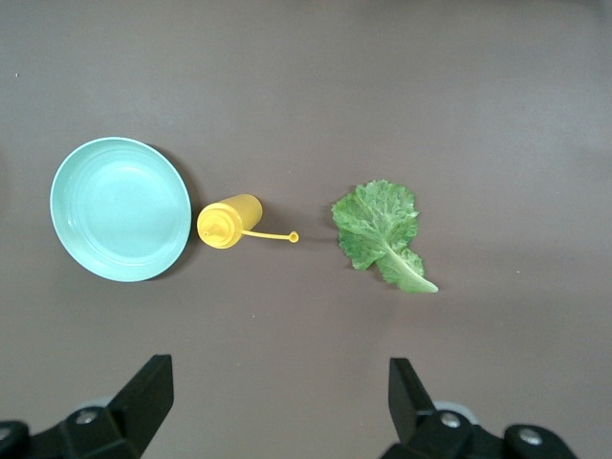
The estimated depth of the surface at (25, 64) from the camera is fifty centimetres.
The surface at (99, 328) and the surface at (439, 180) are fifty-five centimetres apart.
In camera coordinates, the surface at (172, 185) has a depth of fifty-one centimetres.
